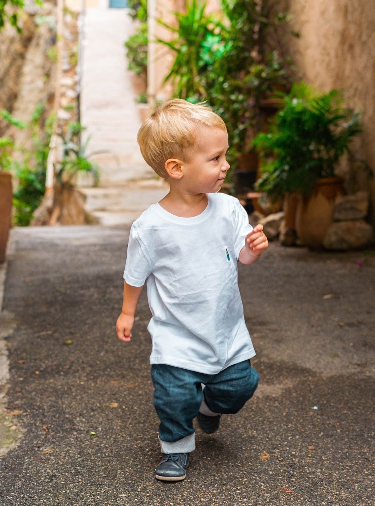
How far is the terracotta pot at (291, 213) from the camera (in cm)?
580.1
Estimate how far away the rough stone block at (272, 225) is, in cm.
614.5
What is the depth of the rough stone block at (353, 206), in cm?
521.1
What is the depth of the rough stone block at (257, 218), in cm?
699.2
